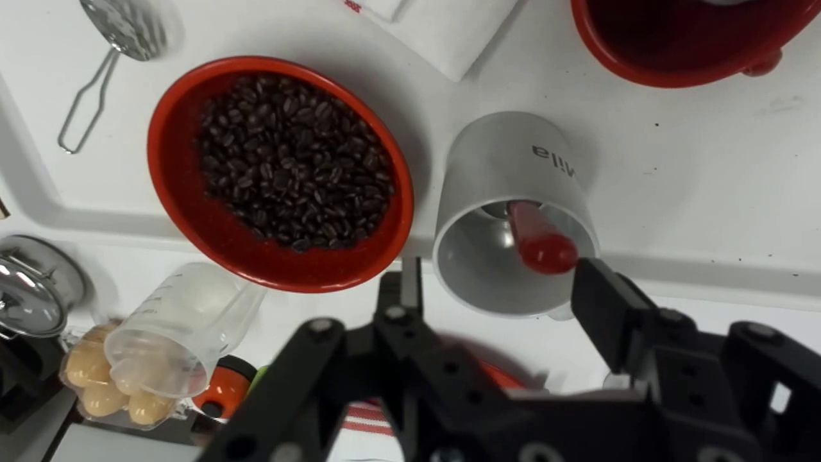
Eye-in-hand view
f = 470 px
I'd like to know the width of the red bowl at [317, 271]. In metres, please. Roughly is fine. 0.16 metres
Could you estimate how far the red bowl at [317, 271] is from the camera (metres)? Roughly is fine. 0.33 metres
